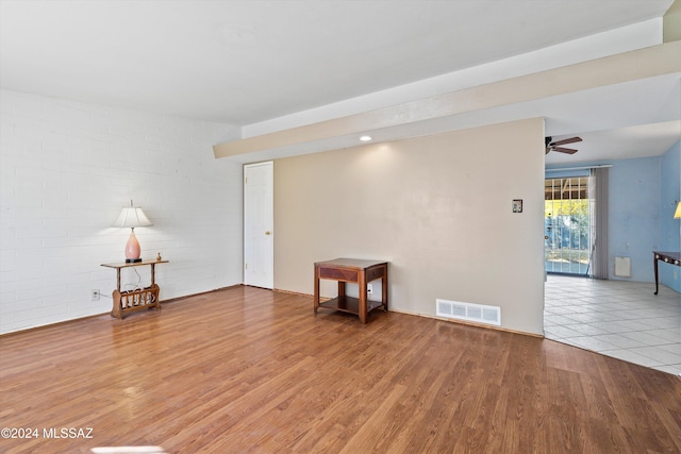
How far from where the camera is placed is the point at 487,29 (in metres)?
2.44

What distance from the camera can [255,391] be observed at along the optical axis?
2215 mm

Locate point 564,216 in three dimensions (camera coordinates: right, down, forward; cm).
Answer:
(525, -25, 720)

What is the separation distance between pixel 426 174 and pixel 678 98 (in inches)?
87.6

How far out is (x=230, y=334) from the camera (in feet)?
11.0

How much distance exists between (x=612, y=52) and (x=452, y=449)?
320 centimetres

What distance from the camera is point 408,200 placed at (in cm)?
406

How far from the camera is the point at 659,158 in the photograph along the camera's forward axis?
611 cm

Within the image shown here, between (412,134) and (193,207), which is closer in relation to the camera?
(412,134)

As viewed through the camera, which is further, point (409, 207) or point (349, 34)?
point (409, 207)

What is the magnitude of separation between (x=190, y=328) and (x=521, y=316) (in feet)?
12.1

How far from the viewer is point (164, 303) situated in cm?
457

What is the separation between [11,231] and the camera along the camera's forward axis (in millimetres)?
3377

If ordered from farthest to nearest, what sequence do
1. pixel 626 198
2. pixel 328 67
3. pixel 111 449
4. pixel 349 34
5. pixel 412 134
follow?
pixel 626 198
pixel 412 134
pixel 328 67
pixel 349 34
pixel 111 449

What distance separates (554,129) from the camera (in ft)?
11.5

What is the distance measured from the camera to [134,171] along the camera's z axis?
14.1 feet

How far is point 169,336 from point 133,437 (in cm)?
166

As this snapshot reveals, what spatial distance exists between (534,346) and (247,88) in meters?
4.13

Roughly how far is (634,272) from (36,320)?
9849mm

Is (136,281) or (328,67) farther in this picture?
(136,281)

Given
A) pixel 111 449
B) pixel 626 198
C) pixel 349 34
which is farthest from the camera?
pixel 626 198

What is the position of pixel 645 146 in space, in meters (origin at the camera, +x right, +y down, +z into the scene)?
(5.27, -1.40, 5.31)

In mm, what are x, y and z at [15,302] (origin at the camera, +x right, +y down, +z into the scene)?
(-3606, 838, 3412)
